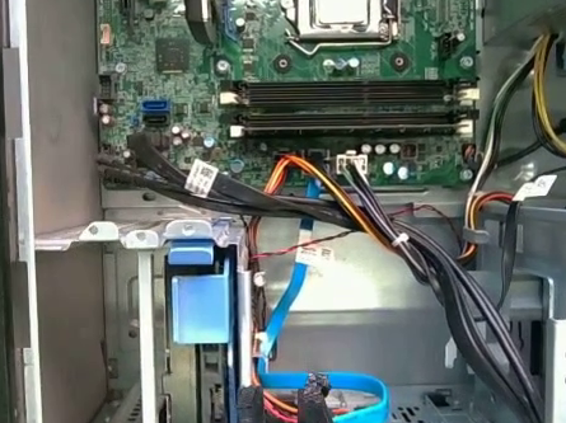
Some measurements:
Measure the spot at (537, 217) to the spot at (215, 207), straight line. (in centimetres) 16.3 cm
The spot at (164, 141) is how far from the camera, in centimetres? Roughly 30.3 cm from the viewpoint.
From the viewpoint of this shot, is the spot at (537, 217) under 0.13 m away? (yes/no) No
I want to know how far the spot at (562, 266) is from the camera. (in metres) Somewhere near 0.245 m.
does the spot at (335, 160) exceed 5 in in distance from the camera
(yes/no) Yes
